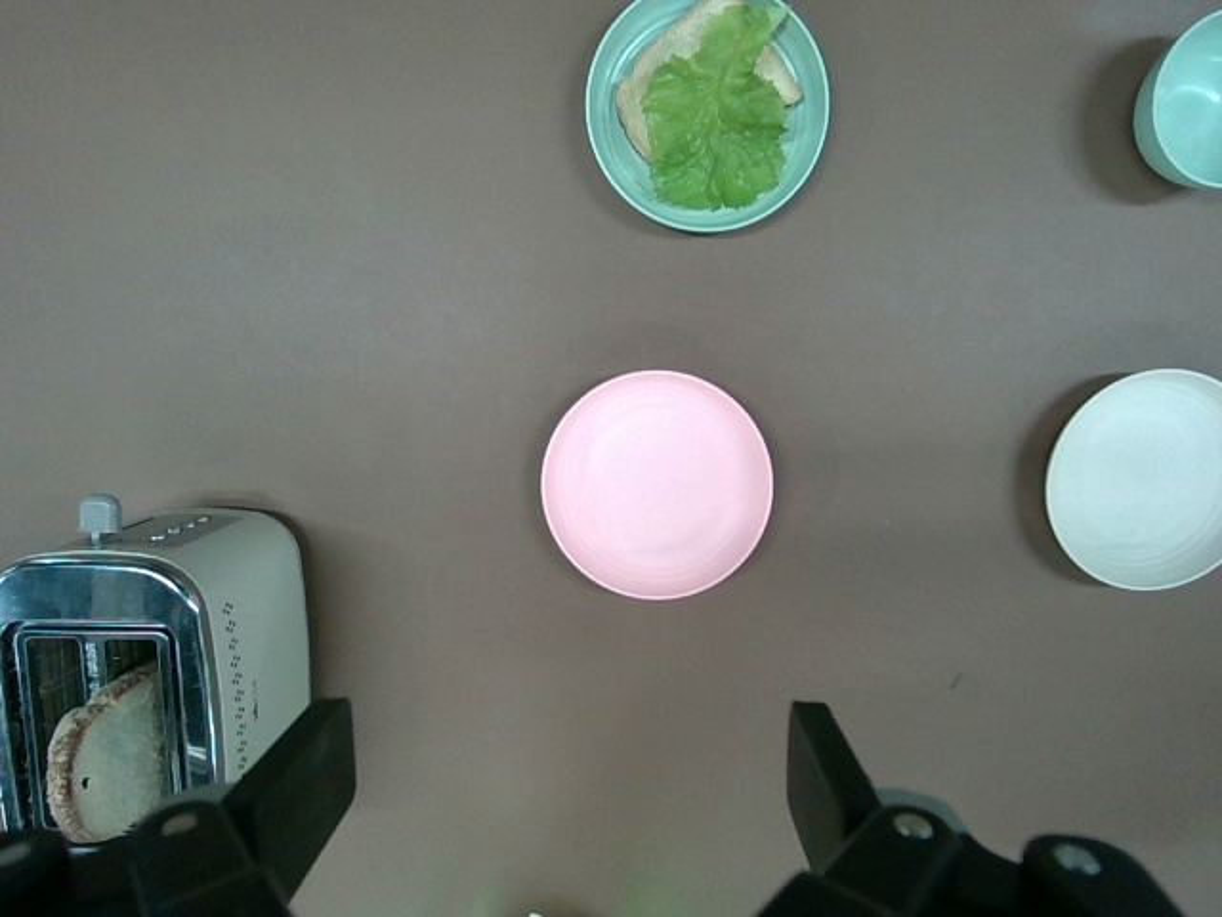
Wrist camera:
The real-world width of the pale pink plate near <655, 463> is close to 19.9 centimeters.
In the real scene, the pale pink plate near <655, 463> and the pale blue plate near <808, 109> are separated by 32.1 centimeters, point to point.
